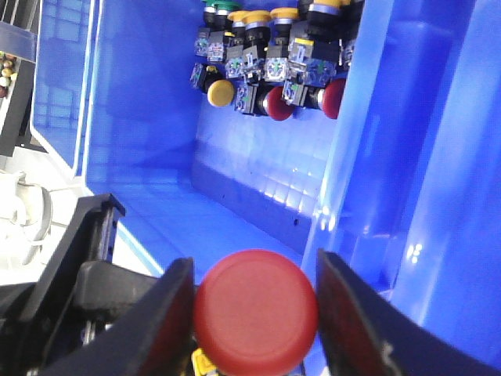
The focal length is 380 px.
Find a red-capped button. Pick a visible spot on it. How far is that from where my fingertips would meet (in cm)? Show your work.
Where the fingertips would meet: pixel (256, 284), depth ≈ 11.7 cm
Red-capped button: pixel (256, 309), depth ≈ 10.2 cm
Ahead = object depth − fingertip depth = 10.2 − 11.7 = -1.5 cm
Right of the fingertips ≈ 0.0 cm
Down from the fingertips ≈ 0.3 cm
Distance = √(ahead² + right² + down²) = √((-1.5)² + 0.0² + 0.3²) = 1.5 cm
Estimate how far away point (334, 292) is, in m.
0.095
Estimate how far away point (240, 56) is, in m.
0.432
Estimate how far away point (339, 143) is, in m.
0.195
